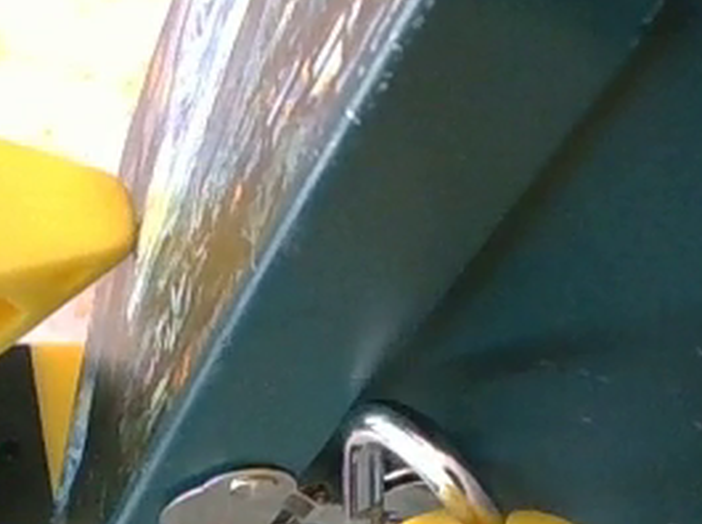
Depth ordering question: the small silver hasp near column 229, row 509 in front of pixel column 613, row 9 relative to the camera? Reply YES or NO.
NO
What is the distance between the camera and pixel column 125, row 342?
About 6.1 inches.
delta depth pixel column 1, row 99 vs pixel column 645, row 361?
24.5 inches farther.
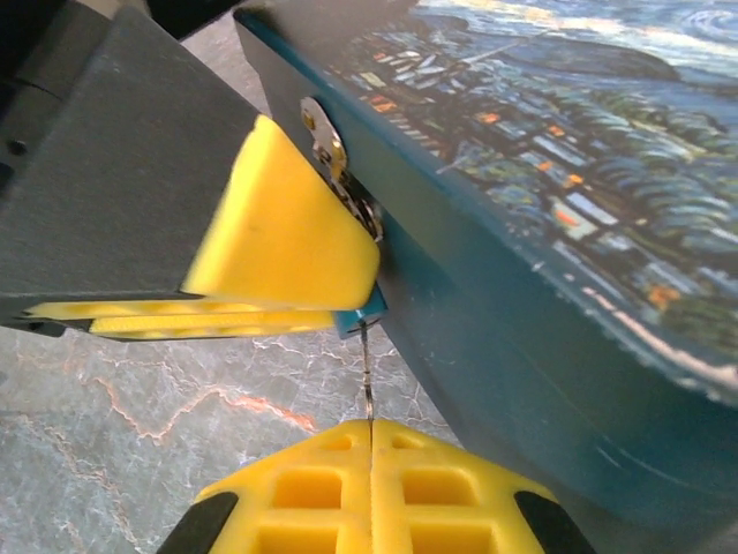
Depth ordering question: pixel column 61, row 353 in front of pixel column 300, row 110 relative to the camera? Reply YES or NO.
NO
What is the distance between the camera and pixel column 313, row 283?
About 3.5 inches.
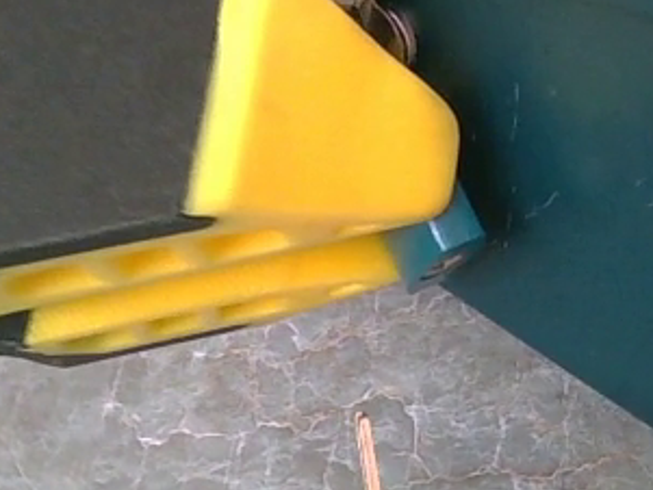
Depth ordering question: pixel column 621, row 46 in front of the grey marbled worktop near column 29, row 462 relative to the camera? Reply YES or NO.
YES
What is the distance between the camera and pixel column 534, row 202?
About 4.6 inches.
